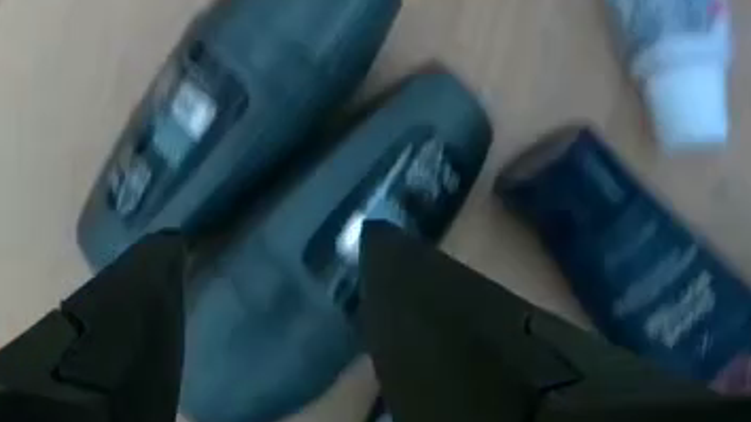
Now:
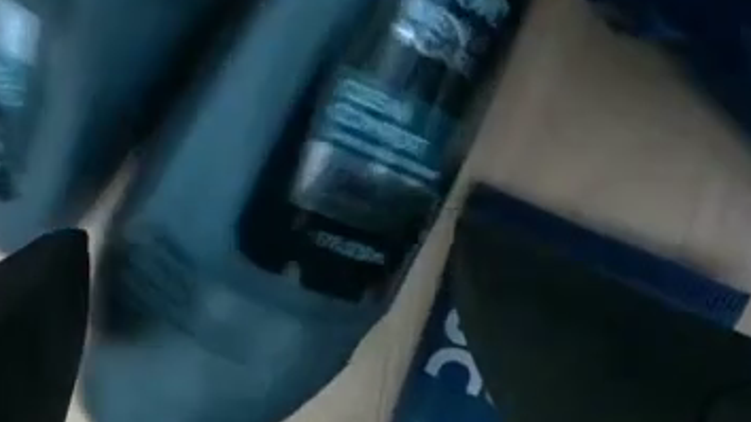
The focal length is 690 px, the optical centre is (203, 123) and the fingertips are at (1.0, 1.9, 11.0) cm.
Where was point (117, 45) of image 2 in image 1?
[254, 143]
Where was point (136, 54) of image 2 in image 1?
[261, 152]
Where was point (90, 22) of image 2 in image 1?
[245, 124]
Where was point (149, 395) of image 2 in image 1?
[225, 374]
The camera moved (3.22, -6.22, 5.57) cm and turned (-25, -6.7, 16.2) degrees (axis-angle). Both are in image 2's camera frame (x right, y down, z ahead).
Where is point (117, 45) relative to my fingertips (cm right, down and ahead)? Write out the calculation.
Match in image 1: (254, 143)
Lens distortion: small
With the camera's turn undone = (254, 143) rotated by (25, 6.7, -16.2) degrees = (303, -203)
Disparity in y = -203 − 45 = -248 px
Pixels from centre = -203 − 123 = -326 px
Depth = (focal length × move down − pixels from centre × move ahead) / disparity = (690 × (-6.22) − (-326) × 5.57) / (-248) = (-4291.8 − (-1815.82)) / (-248) = -2475.98 / (-248) = 10.0 cm
Right of the camera = (x − centre x) × depth / focal length = (117 − 203) × 10.0 / 690 = -1.2 cm
Down from the camera = (y − centre y) × depth / focal length = (45 − 123) × 10.0 / 690 = -1.1 cm
From the fingertips = (right, down, depth) − fingertips = (-1.2, -1.1, 10.0) − (1.0, 1.9, 11.0) = (-2.2, -3.0, -1.0) cm
Is that point where the fingertips would close? no
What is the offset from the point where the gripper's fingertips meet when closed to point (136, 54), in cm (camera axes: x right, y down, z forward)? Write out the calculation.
Match in image 1: (261, 152)
Lens distortion: small
With the camera's turn undone = (261, 152) rotated by (25, 6.7, -16.2) degrees = (313, -195)
Disparity in y = -195 − 54 = -249 px
Pixels from centre = -195 − 123 = -318 px
Depth = (focal length × move down − pixels from centre × move ahead) / disparity = (690 × (-6.22) − (-318) × 5.57) / (-249) = (-4291.8 − (-1771.26)) / (-249) = -2520.54 / (-249) = 10.1 cm
Right of the camera = (x − centre x) × depth / focal length = (136 − 203) × 10.1 / 690 = -1.0 cm
Down from the camera = (y − centre y) × depth / focal length = (54 − 123) × 10.1 / 690 = -1.0 cm
From the fingertips = (right, down, depth) − fingertips = (-1.0, -1.0, 10.1) − (1.0, 1.9, 11.0) = (-2.0, -2.9, -0.9) cm
Is that point where the fingertips would close? no
